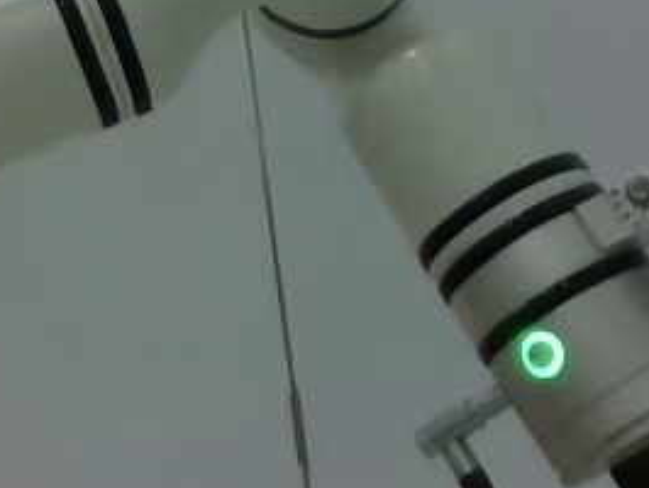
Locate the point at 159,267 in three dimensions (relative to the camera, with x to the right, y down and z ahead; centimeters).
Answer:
(-9.3, 1.3, 83.3)

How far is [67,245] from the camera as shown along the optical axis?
0.822 m

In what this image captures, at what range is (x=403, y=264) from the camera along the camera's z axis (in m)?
0.855

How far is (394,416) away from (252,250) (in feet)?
0.416

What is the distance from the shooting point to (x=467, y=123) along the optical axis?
1.568ft

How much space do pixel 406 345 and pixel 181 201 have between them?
154mm

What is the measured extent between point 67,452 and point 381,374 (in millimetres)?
185

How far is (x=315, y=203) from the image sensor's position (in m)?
0.846

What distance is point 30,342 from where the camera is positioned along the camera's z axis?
82.1cm

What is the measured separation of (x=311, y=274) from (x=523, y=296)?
1.274 feet

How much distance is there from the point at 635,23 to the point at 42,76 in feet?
1.709

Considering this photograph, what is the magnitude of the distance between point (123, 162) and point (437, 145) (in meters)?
0.378

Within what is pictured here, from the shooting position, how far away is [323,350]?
84.7 cm

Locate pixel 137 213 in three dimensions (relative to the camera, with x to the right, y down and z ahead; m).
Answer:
(-0.105, -0.017, 0.829)

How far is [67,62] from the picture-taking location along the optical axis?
1.436 feet

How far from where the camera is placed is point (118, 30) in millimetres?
441

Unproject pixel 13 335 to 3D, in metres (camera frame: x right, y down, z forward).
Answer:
(-0.174, 0.051, 0.819)

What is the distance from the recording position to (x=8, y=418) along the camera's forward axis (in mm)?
820
